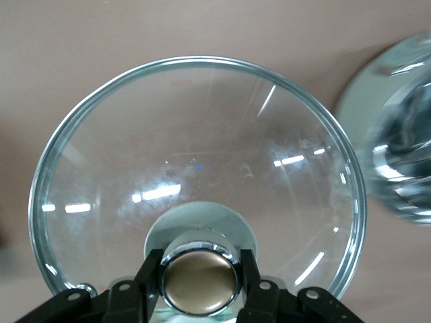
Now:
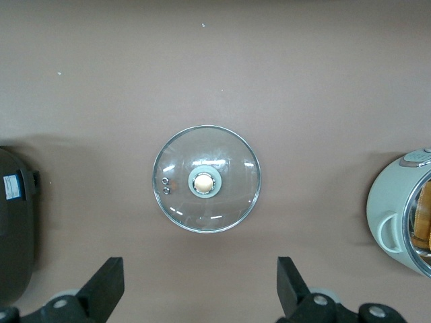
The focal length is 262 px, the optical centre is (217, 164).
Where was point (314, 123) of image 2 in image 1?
[250, 26]
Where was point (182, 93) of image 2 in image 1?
[55, 21]
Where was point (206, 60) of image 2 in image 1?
out of view
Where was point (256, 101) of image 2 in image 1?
[159, 11]
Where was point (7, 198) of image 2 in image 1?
out of view
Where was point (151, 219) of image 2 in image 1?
hidden
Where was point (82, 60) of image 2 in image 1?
out of view
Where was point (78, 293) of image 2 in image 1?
on the gripper
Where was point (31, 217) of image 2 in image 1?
out of view
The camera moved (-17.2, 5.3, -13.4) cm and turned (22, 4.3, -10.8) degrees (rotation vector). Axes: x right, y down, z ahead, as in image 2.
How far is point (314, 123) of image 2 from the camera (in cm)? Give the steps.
In image 1: (250, 26)
Lens distortion: small
Corrected for the turn = (250, 26) rotated by (-22, -4.3, 10.8) degrees = (241, 143)
Shift in x = 241 - 314 = -73 px
Pixels from centre = 241 - 217 = 24 px
Depth = (focal length × move right - pixels from centre × move ahead) / shift = (262 × (-17.2) - 24 × (-13.4)) / (-73) = (-4506.4 - (-321.6)) / (-73) = -4184.8 / (-73) = 57.3 cm
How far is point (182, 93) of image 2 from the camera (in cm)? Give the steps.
In image 1: (55, 21)
Lens distortion: small
Corrected for the turn = (55, 21) rotated by (-22, -4.3, 10.8) degrees = (70, 104)
Shift in x = 70 - 182 = -112 px
Pixels from centre = 70 - 217 = -147 px
Depth = (focal length × move right - pixels from centre × move ahead) / shift = (262 × (-17.2) - (-147) × (-13.4)) / (-112) = (-4506.4 - 1969.8) / (-112) = -6476.2 / (-112) = 57.8 cm
